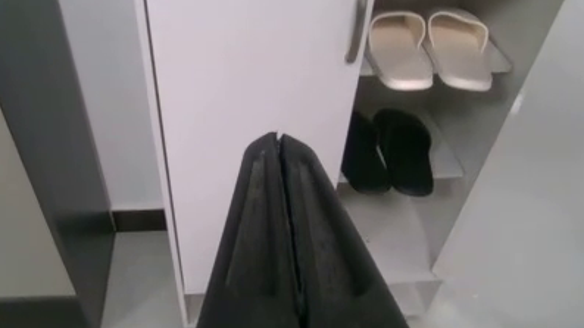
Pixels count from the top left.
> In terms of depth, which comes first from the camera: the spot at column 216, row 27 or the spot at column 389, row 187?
The spot at column 216, row 27 is the nearer one.
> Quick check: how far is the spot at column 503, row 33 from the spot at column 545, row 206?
About 23.3 centimetres.
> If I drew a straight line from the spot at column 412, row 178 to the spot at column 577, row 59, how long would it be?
Straight line: 26.3 centimetres.
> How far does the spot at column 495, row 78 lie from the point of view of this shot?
69.5 centimetres, roughly.
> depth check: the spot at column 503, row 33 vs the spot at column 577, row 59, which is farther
The spot at column 503, row 33 is the more distant one.
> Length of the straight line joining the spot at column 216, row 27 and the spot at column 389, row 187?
37.0 centimetres or so.
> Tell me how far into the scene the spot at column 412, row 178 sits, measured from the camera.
The camera is 74.7 centimetres from the spot at column 412, row 178.
